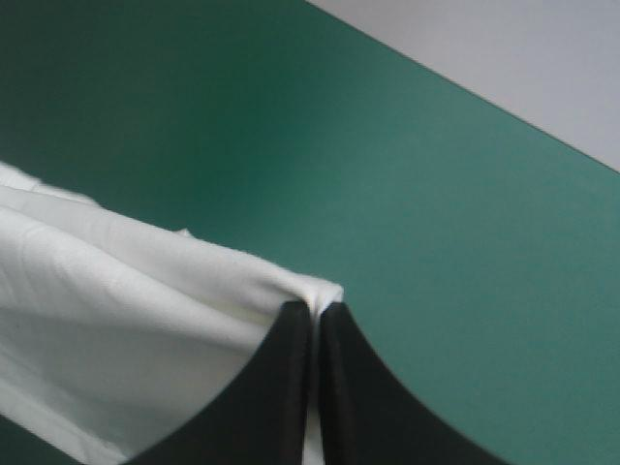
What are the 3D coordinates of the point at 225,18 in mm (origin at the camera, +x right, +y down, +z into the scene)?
(-105, -240, 604)

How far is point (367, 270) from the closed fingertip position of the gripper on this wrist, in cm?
36.3

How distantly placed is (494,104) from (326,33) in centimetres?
22.9

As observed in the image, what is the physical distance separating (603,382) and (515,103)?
333 millimetres

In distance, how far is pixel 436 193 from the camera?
1.737 feet

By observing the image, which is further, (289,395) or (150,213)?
(150,213)

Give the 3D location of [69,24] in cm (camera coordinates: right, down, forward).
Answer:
(-28.1, -21.8, 56.7)

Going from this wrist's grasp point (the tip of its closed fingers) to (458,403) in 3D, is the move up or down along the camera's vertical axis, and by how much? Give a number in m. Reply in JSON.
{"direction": "down", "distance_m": 0.144}

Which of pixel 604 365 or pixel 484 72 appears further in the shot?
pixel 484 72

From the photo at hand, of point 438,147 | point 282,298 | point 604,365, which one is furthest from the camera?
point 438,147

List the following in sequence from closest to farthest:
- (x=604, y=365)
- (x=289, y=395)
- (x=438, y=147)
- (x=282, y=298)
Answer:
(x=289, y=395)
(x=282, y=298)
(x=604, y=365)
(x=438, y=147)

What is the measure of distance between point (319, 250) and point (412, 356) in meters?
0.133

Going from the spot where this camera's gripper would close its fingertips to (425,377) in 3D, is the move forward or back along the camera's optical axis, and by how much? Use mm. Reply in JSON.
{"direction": "forward", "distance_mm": 322}

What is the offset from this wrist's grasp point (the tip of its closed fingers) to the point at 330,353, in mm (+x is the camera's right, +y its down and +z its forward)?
(3, -5, -30)

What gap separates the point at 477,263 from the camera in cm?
49.9

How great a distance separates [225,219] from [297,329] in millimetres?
394

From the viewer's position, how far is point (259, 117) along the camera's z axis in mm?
544

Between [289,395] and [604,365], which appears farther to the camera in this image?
[604,365]

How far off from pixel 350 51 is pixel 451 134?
164 mm

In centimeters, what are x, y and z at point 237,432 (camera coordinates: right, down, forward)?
(-1.0, 3.0, 6.6)

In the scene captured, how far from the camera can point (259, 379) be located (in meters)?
0.082

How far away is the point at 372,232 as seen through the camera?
1.637 feet

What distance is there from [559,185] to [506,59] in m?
0.190

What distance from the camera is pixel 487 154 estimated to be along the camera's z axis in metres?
0.562

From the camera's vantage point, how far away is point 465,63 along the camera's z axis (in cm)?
62.5

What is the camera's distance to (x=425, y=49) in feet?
2.059

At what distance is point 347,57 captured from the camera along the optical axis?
0.599 metres
